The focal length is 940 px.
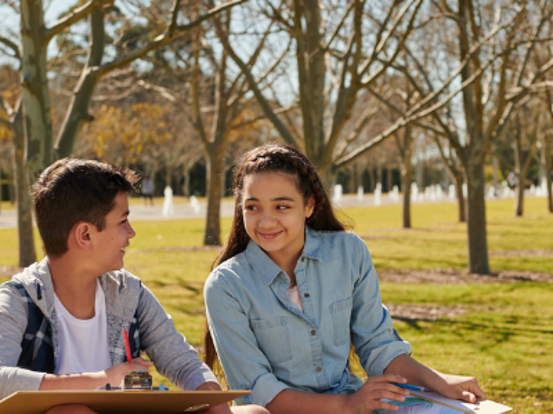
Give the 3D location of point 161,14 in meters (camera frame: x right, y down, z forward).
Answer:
(-1.89, -3.17, 15.69)

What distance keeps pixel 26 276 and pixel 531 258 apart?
655 inches

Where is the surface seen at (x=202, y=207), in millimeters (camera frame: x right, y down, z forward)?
(-3472, 37, 44570)

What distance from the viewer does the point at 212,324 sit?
13.0ft

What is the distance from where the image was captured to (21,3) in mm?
9221

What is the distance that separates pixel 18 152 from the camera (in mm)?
17202

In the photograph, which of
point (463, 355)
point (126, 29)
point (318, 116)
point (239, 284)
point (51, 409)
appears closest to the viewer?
point (51, 409)

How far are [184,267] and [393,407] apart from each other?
1360 centimetres

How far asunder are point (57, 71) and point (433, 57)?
8.05 meters

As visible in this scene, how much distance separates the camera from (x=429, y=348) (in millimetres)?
9456

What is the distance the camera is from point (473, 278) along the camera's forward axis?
15543 mm

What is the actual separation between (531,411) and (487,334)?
14.2 feet

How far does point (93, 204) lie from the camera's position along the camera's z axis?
361cm

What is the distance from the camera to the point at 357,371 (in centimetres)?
441

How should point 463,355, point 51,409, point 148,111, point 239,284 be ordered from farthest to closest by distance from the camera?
point 148,111 > point 463,355 > point 239,284 > point 51,409

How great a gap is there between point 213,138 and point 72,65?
319 cm

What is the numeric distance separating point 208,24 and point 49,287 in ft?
40.9

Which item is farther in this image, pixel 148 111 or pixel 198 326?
pixel 148 111

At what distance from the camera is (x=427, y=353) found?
914cm

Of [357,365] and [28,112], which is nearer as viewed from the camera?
[357,365]

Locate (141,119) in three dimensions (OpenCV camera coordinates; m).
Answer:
(-5.42, -3.53, 38.37)

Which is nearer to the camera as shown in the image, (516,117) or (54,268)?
(54,268)

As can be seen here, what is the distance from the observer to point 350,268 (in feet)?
13.4
